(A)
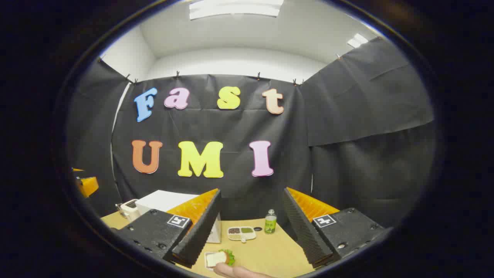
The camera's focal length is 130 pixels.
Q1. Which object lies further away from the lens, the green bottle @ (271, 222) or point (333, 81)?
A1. point (333, 81)

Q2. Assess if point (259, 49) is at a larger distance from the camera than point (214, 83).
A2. Yes

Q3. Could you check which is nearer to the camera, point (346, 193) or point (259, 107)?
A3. point (346, 193)

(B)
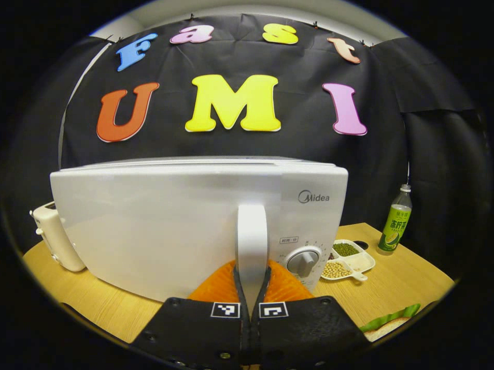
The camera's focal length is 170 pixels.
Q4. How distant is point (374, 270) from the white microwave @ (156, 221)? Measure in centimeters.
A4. 41.2

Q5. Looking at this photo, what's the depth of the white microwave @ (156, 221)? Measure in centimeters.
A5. 12.6

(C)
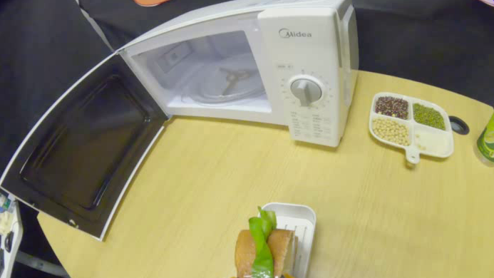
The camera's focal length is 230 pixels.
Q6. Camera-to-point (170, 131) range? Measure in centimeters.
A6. 52.1

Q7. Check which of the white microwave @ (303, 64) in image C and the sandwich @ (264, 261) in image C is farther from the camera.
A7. white microwave

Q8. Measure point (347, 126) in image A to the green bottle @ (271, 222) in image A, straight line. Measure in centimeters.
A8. 75.6

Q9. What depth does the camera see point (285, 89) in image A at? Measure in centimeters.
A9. 106.7

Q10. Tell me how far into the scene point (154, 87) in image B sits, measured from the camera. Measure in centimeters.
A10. 46.9

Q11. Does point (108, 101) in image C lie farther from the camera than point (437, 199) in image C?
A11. Yes

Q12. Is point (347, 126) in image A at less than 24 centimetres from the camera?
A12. No

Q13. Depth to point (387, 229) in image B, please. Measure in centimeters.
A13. 27.9

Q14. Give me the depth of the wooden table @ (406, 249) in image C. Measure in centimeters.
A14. 19.6

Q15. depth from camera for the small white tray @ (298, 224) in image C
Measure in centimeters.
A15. 25.9

